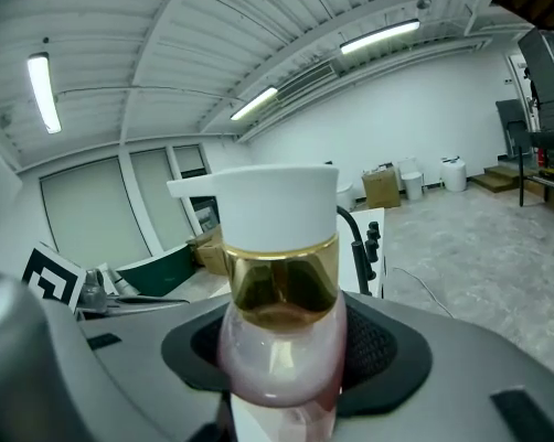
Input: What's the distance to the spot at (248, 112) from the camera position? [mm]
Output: Approximately 3589 millimeters
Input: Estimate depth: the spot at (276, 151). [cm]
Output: Approximately 425 centimeters
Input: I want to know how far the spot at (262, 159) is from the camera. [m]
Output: Approximately 4.62 meters
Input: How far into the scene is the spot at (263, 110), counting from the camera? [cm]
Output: Approximately 360 centimeters
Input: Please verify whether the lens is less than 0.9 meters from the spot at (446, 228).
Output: No
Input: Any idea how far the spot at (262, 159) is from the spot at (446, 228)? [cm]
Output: Approximately 444 centimeters
